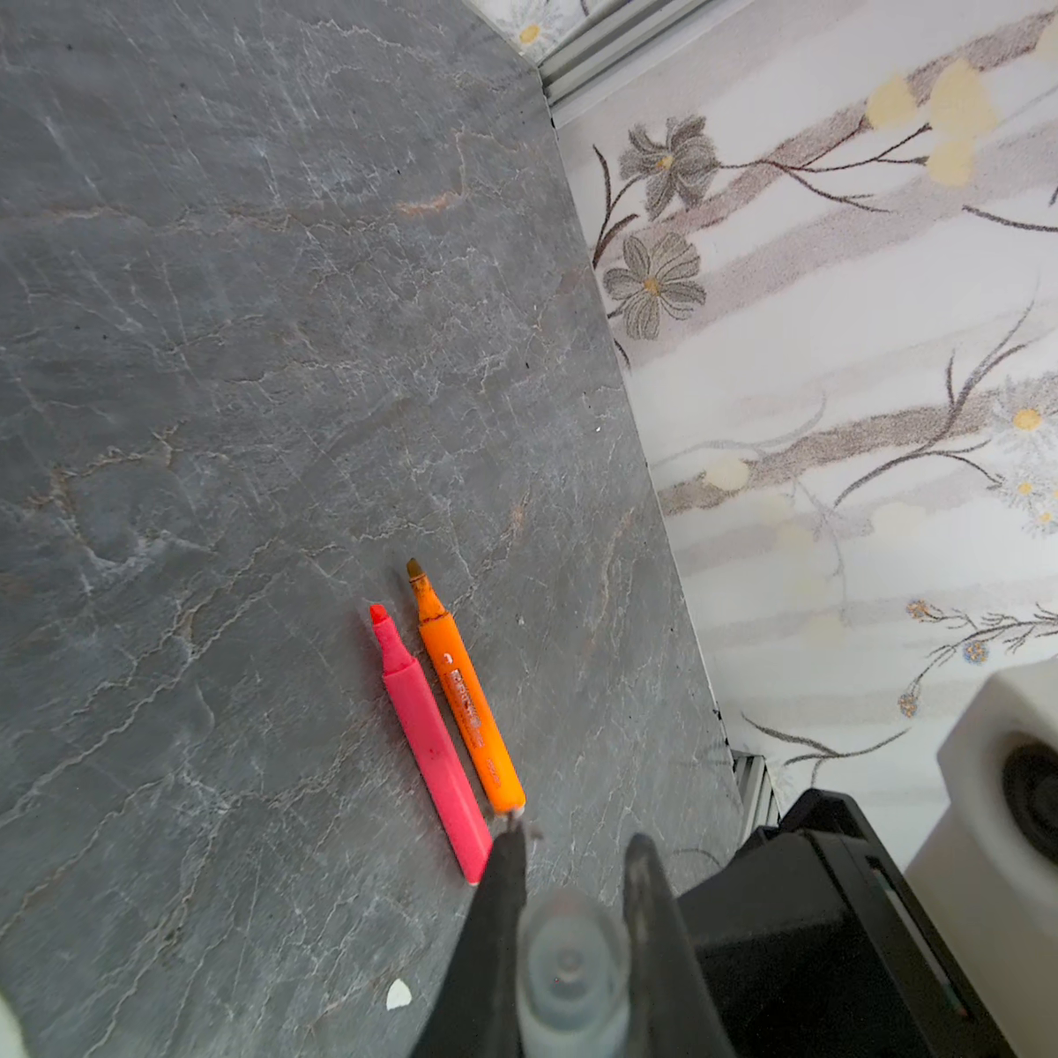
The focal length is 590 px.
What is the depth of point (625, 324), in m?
0.640
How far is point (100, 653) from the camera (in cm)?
15.5
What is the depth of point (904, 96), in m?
0.499
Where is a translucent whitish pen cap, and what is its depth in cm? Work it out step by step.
Position in the image: (571, 938)
Edges: (517, 972), (628, 972)
Span in the image = 628 − 517 = 111 px
Real span ≈ 1.2 cm
Distance from the camera = focal length × real span / span in the image = 590 × 1.2 / 111 = 6.4 cm
